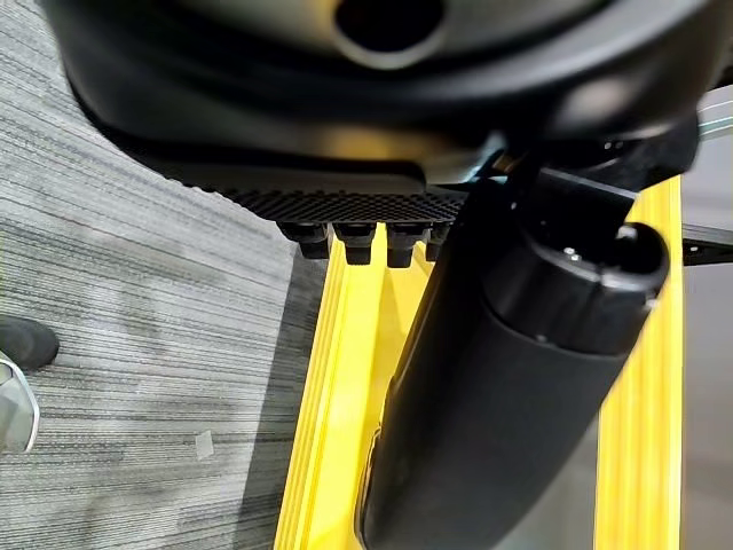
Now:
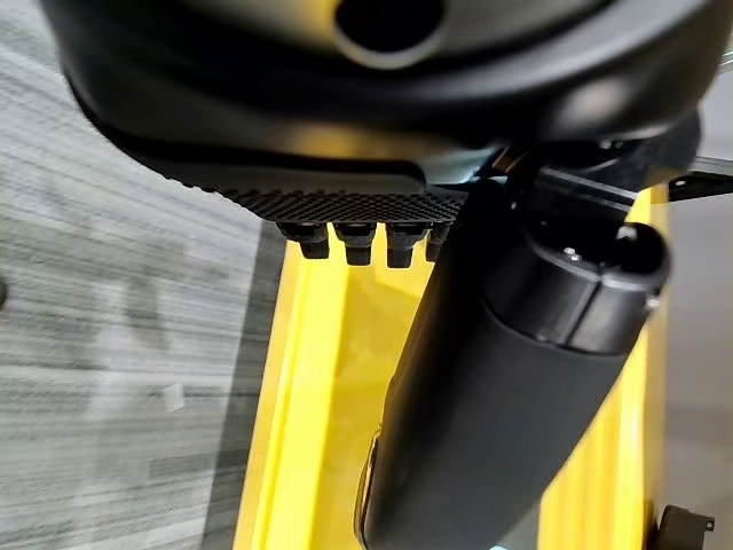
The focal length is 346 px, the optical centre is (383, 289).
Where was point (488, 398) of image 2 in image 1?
on the gripper
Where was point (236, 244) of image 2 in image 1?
[267, 296]
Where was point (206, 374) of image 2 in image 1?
[234, 418]
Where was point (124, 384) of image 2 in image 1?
[159, 435]
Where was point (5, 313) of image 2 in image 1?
[55, 368]
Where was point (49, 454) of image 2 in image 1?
[86, 507]
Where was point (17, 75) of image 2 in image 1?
[79, 144]
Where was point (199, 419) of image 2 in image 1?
[226, 469]
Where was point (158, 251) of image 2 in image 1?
[198, 305]
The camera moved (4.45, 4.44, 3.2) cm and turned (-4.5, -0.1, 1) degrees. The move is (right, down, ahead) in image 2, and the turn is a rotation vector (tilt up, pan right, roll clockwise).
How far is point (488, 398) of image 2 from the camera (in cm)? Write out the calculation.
Match in image 1: it moves with the camera, so can't triangulate
Depth by eye ≈ 5.9 cm
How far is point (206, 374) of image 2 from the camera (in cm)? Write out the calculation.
Match in image 1: (234, 418)
Lens distortion: small
Corrected for the turn = (234, 418) rotated by (4.5, 0.1, -1) degrees = (241, 390)
Shift in x = 241 - 206 = 35 px
Pixels from centre = 241 - 383 = -142 px
Depth = (focal length × move right - pixels from centre × move ahead) / shift = (346 × 4.45 - (-142) × 3.2) / 35 = (1539.7 - (-454.4)) / 35 = 1994.1 / 35 = 57.0 cm
